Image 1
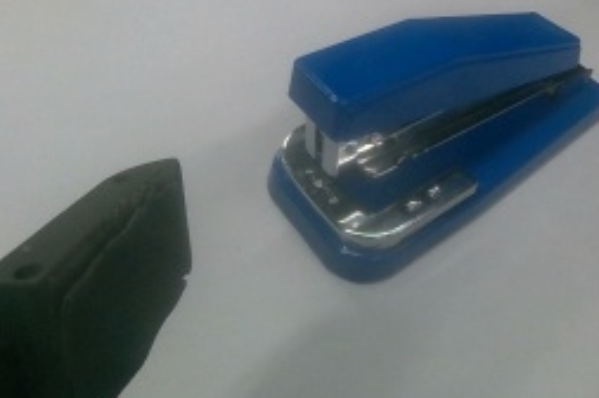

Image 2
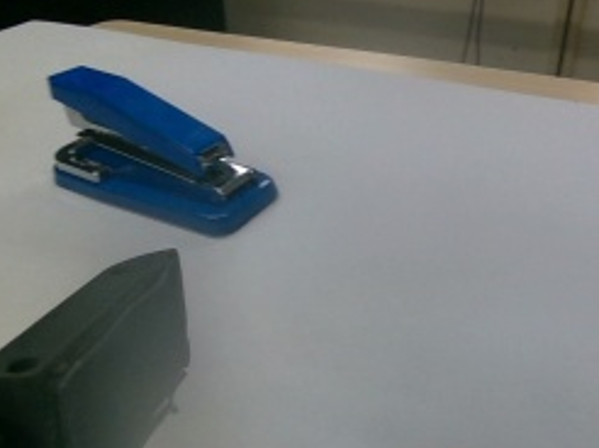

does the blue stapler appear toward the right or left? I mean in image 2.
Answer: left
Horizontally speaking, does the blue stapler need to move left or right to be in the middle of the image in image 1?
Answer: left
